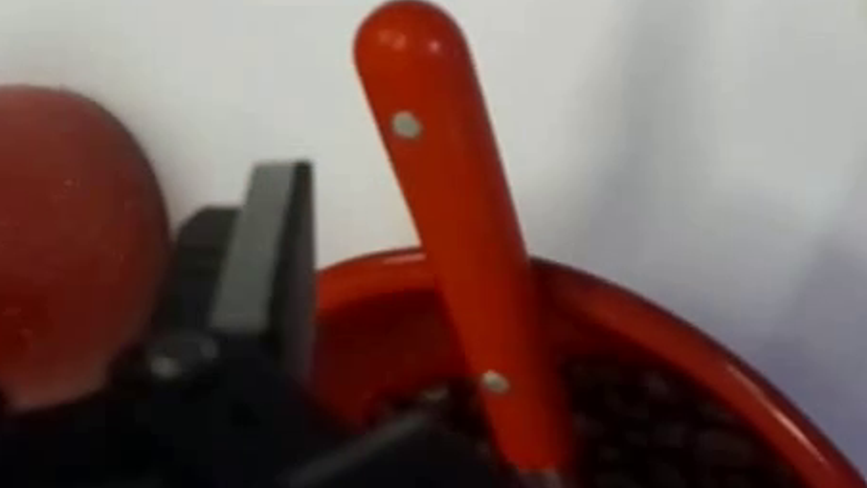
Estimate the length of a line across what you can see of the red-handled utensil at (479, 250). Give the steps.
Real span ≈ 1.6 cm
Opposite edges: (430, 267), (523, 236)
Span in pixels = √((523 − 430)² + (267 − 236)²) = 98 px
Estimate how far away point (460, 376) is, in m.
0.296
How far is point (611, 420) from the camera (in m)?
0.265
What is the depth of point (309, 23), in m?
0.316
